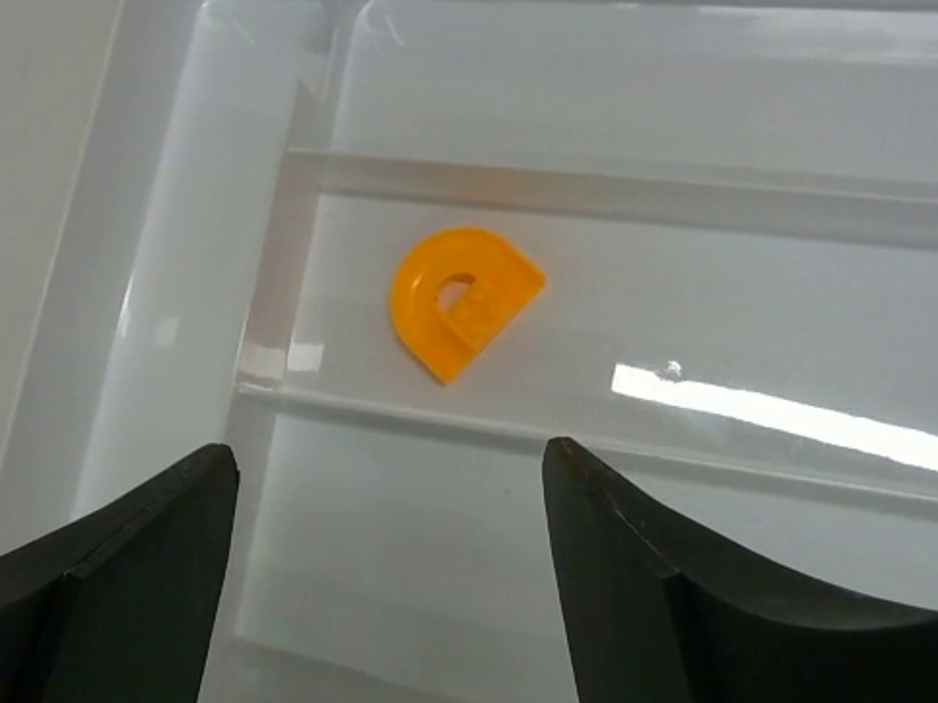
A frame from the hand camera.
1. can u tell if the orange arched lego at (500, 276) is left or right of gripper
right
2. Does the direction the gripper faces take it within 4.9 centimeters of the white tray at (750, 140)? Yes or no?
no
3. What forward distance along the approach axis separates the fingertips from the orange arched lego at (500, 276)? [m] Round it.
0.10 meters
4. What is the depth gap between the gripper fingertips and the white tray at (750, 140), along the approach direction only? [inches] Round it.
5 inches
